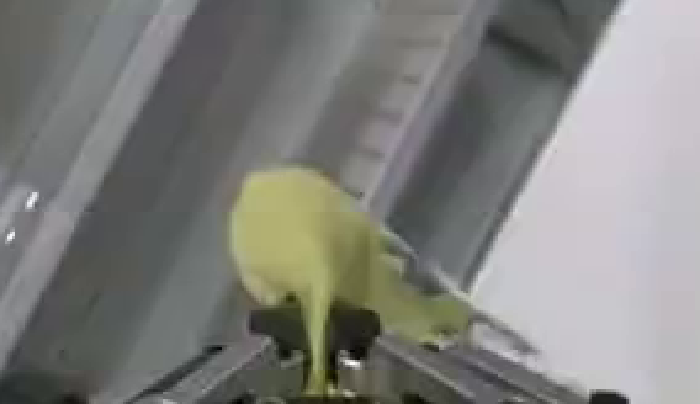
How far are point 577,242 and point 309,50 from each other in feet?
3.011

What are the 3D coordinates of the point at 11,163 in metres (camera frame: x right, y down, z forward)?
(-0.574, -0.063, 1.321)

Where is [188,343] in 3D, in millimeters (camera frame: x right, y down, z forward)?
(-288, 247, 1440)

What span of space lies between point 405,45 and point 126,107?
467 millimetres

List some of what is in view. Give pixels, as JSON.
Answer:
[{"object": "T-shirt", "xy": [311, 254]}]

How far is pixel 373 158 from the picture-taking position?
3.838 ft

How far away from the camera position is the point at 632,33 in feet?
2.102

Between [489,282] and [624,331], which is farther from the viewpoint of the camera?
[489,282]

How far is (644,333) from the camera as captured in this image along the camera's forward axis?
49.6cm

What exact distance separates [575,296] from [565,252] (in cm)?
4.1

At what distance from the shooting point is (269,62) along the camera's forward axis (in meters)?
1.403

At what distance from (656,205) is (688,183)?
0.079 ft

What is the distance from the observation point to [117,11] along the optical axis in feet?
4.344

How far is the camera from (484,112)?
4.933 ft

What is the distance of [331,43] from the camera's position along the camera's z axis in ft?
4.691

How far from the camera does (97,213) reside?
4.454 feet

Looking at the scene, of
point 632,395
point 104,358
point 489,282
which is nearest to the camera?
point 632,395
